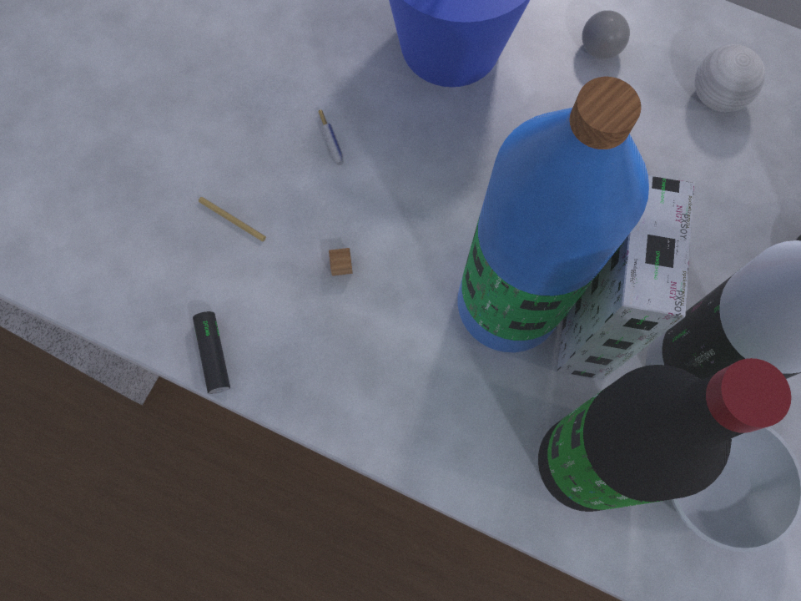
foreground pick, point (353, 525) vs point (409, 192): Point (409, 192).
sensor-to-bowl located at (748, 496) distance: 61.1 cm.
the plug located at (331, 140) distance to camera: 69.1 cm.
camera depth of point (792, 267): 44.1 cm.
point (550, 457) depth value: 57.3 cm.
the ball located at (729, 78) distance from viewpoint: 66.9 cm.
